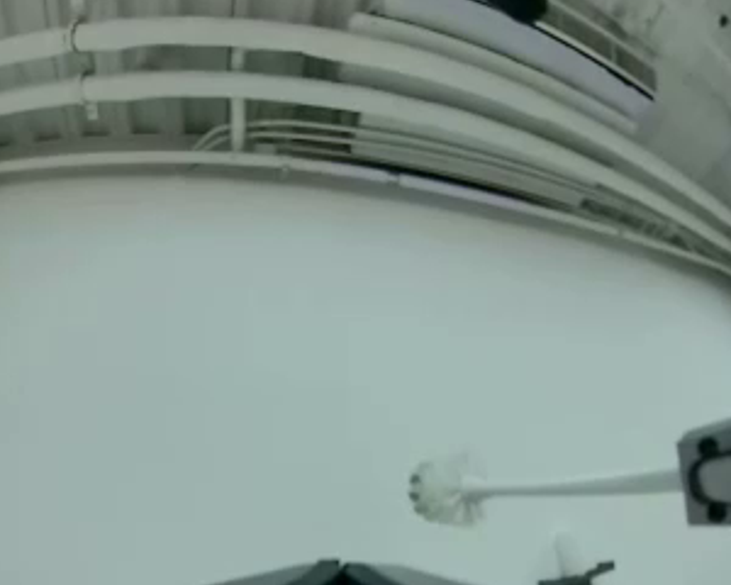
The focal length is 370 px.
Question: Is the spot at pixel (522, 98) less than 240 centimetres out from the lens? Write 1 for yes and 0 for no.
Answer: 1

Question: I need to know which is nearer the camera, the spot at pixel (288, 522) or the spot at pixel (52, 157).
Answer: spot at pixel (288, 522)

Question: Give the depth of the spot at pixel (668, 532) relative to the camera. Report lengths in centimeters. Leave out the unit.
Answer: 78.7

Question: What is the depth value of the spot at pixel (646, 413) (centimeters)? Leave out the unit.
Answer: 112.1

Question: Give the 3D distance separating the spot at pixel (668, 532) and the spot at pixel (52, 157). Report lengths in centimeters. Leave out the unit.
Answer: 245.8

